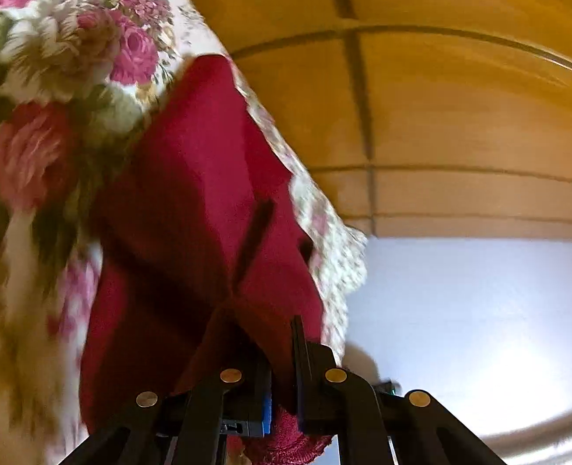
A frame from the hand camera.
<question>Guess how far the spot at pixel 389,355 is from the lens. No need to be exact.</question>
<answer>1182 millimetres.</answer>
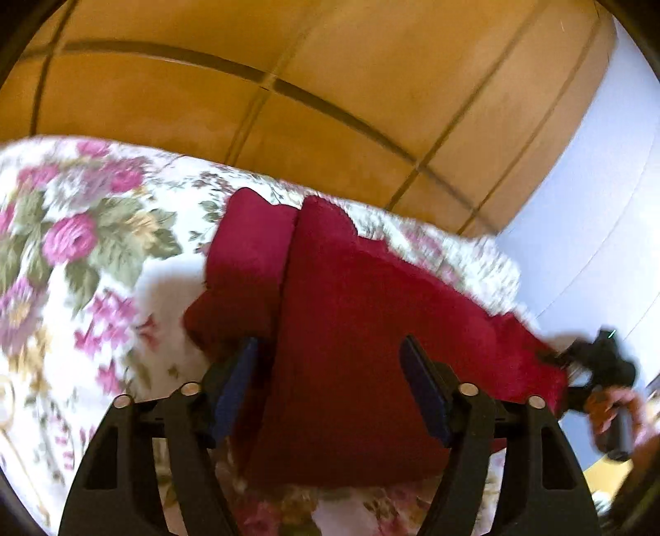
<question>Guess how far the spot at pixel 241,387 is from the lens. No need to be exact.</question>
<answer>88 millimetres.</answer>
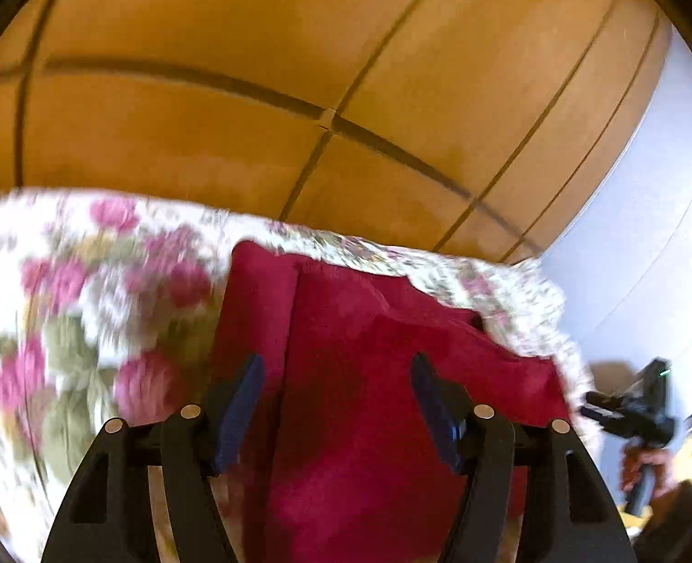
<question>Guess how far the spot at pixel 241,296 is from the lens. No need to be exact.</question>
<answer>191 millimetres.</answer>
